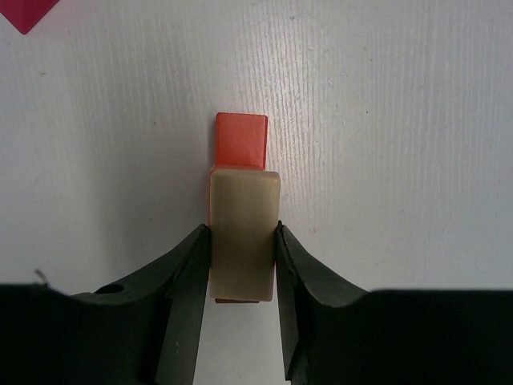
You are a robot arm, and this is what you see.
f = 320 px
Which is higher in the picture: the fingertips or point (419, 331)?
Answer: the fingertips
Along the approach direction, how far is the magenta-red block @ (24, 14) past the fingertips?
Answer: approx. 114 mm
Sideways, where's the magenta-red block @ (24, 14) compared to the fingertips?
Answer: left: 129 mm
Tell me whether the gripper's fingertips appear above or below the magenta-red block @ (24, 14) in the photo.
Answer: below
